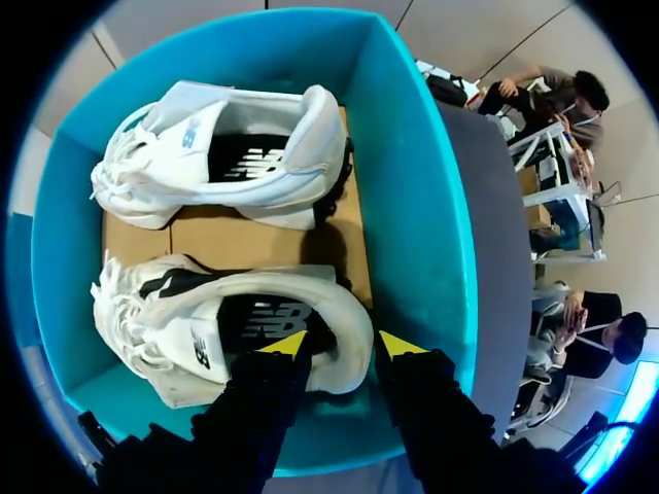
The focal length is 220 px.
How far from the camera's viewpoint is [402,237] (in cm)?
14.2

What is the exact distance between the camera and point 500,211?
0.269m

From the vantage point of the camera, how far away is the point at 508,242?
10.58 inches

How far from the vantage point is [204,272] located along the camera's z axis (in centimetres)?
16.9

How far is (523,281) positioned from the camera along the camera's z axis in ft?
0.900

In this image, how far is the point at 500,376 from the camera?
0.853 feet

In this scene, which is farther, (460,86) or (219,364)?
(460,86)

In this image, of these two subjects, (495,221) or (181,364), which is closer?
(181,364)

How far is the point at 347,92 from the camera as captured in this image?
192 mm

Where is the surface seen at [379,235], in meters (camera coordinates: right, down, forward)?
(0.030, -0.015, 0.181)

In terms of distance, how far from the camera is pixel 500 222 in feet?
0.878

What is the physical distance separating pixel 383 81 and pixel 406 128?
50 millimetres

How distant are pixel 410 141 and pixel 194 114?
5.82 inches

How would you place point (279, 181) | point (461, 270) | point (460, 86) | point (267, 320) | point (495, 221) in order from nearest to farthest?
point (461, 270) → point (279, 181) → point (267, 320) → point (495, 221) → point (460, 86)

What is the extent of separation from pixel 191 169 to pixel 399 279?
0.158 m

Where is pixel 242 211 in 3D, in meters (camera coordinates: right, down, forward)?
(-0.093, -0.038, 0.181)

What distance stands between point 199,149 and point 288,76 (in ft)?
0.427

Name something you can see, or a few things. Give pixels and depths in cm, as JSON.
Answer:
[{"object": "blue shoebox", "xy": [412, 206], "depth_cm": 12.4}]
